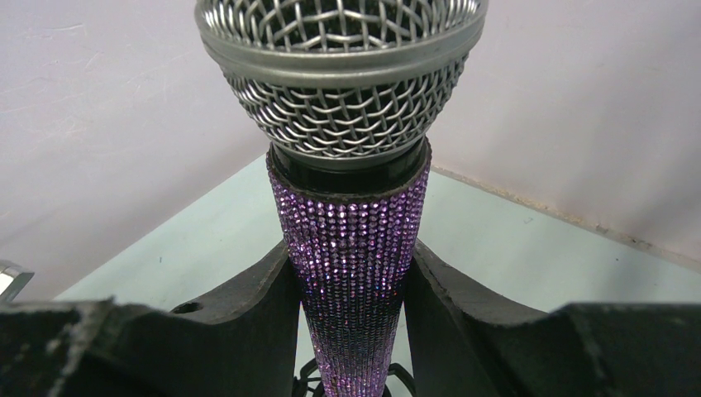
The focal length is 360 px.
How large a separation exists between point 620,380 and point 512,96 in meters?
0.52

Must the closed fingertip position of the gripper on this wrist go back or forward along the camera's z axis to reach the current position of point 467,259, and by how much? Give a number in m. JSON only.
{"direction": "forward", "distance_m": 0.356}

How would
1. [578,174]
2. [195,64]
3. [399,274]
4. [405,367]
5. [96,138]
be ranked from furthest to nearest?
[195,64]
[96,138]
[578,174]
[405,367]
[399,274]

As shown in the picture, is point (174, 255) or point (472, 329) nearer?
point (472, 329)

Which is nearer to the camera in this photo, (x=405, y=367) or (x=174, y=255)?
(x=405, y=367)

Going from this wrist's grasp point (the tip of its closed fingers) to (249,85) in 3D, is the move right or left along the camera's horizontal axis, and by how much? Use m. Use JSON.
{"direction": "left", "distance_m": 0.017}

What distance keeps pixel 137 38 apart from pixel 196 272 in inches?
15.77

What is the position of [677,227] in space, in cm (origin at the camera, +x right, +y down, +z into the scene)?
(41.4, 3.4, 44.9)

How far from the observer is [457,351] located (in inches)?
2.68

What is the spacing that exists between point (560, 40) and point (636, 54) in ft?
0.25

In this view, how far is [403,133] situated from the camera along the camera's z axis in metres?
0.07

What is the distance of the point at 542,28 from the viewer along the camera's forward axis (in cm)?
41.2

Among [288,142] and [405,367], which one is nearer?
[288,142]

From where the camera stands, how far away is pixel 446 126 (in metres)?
0.60

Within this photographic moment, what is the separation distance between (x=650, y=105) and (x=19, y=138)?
83.9 centimetres

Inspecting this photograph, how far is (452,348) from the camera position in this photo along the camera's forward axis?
0.234ft

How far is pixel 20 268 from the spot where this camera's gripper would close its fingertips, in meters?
0.30

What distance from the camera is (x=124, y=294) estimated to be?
0.56m

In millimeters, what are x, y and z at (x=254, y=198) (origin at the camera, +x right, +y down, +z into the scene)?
(-191, -4, 684)

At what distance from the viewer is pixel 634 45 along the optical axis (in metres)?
0.37

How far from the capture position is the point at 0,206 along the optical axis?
0.54 metres

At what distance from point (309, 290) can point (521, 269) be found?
447 millimetres

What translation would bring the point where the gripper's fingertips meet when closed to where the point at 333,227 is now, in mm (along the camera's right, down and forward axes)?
(-4, -11, -69)

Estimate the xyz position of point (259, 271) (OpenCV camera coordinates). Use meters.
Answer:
(-0.026, 0.020, 0.100)

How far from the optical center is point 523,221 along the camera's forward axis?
0.54m

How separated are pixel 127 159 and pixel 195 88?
0.18 m

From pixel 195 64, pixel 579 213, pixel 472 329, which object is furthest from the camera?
pixel 195 64
